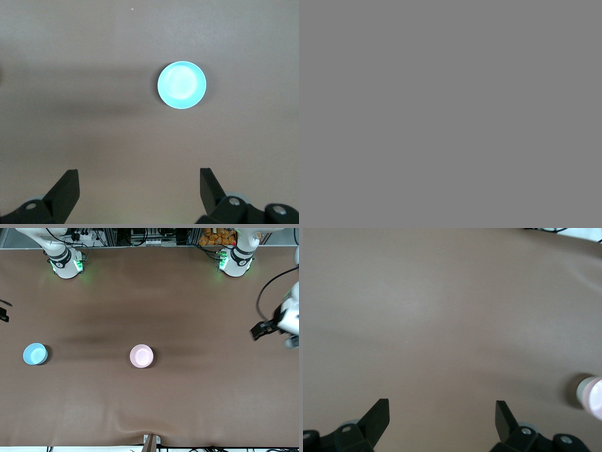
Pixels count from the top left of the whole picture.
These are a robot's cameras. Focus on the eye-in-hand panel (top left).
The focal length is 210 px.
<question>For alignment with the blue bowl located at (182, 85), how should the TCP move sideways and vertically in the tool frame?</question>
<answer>right 3.6 inches, up 1.8 inches</answer>
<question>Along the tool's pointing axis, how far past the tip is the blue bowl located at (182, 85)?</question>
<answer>15.1 inches</answer>
